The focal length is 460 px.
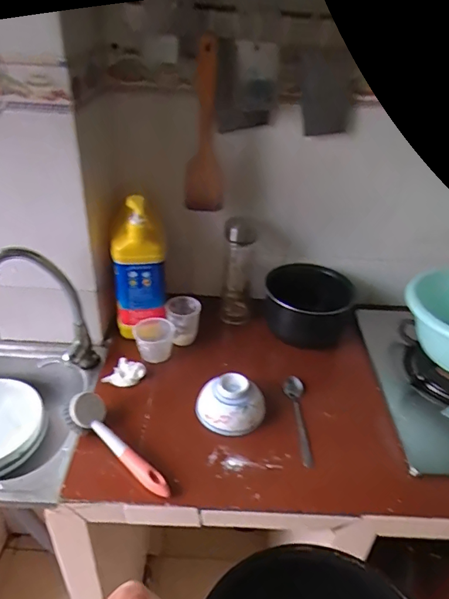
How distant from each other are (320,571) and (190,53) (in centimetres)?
70.3

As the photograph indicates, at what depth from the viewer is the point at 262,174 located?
84.3 centimetres

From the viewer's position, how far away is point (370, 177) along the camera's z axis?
884 mm

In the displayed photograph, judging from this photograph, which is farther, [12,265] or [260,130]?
[260,130]

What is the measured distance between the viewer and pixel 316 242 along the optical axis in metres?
0.94

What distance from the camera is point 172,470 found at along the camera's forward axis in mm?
673

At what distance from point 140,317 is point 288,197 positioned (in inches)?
14.24

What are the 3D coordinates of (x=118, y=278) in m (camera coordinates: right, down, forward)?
(-0.187, -0.038, 0.806)

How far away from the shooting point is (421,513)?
2.098 feet

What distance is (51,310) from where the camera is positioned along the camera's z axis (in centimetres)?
89.9

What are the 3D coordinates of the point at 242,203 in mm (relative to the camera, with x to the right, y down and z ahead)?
(35, -180, 862)

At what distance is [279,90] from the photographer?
762 mm

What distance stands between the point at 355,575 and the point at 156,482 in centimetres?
34.0

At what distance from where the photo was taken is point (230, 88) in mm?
731

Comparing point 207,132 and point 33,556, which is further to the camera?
point 33,556

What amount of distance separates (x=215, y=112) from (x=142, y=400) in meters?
0.49

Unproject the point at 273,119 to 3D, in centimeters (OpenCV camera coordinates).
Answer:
(8.5, -31.0, 79.3)

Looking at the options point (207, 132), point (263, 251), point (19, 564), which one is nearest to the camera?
point (207, 132)

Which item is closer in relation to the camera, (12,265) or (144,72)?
(12,265)

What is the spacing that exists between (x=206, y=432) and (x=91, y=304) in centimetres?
32.3

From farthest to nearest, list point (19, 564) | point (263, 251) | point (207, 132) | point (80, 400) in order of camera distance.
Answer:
1. point (19, 564)
2. point (263, 251)
3. point (207, 132)
4. point (80, 400)

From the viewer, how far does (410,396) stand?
81.1 centimetres

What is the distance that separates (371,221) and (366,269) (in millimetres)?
106
